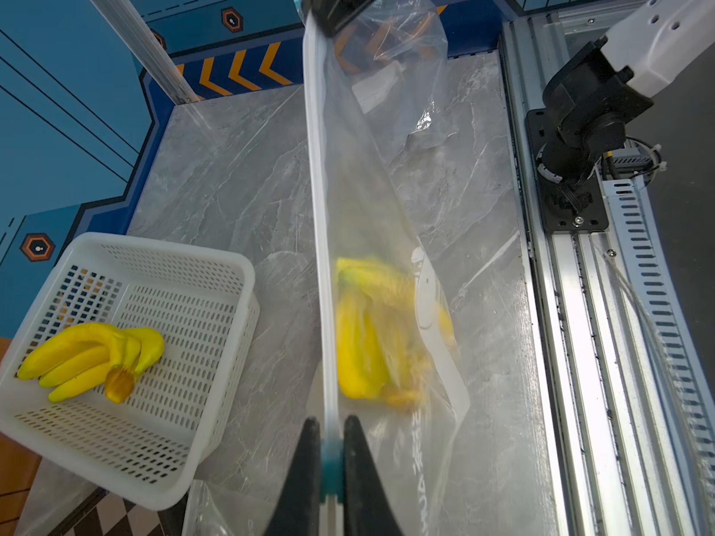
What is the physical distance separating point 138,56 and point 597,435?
1003 mm

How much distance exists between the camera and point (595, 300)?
1.271 ft

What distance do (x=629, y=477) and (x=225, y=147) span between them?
2.466 ft

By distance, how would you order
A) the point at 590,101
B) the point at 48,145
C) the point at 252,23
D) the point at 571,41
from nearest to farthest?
1. the point at 590,101
2. the point at 48,145
3. the point at 571,41
4. the point at 252,23

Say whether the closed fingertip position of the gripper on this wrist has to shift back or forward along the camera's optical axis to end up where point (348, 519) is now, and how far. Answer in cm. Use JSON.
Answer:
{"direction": "back", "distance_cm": 3.1}

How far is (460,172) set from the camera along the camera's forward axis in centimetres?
48.3

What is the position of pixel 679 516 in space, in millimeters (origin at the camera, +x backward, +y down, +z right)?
(-311, 217, 298)

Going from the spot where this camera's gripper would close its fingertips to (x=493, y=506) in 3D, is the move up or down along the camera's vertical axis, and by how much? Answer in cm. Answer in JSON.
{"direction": "down", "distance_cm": 18.6}

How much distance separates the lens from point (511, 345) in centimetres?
38.4

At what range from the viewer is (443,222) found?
457mm

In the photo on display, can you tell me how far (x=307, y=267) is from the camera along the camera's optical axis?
0.471 meters

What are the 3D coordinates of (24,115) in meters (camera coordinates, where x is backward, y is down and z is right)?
(-0.430, -0.228, -0.529)

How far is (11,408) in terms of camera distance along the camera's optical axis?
366 millimetres

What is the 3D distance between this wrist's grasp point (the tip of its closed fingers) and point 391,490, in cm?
31.7

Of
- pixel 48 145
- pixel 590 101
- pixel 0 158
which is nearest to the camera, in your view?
pixel 590 101

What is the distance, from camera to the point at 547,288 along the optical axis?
400mm

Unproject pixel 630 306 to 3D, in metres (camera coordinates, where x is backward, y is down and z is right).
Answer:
(-0.379, 0.041, 0.316)

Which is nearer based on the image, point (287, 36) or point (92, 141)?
point (92, 141)

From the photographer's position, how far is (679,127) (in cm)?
44.8

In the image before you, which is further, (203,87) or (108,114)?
(203,87)

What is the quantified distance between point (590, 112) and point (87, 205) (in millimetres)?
776

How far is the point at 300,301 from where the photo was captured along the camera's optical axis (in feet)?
1.484

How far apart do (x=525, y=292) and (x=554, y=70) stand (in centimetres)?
36.9

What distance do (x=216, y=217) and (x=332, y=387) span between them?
0.541 meters

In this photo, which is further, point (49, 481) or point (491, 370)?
point (49, 481)

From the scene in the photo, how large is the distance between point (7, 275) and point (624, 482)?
82.2 centimetres

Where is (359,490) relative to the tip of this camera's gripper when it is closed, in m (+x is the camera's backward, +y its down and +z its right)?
(0.029, -0.003, 0.008)
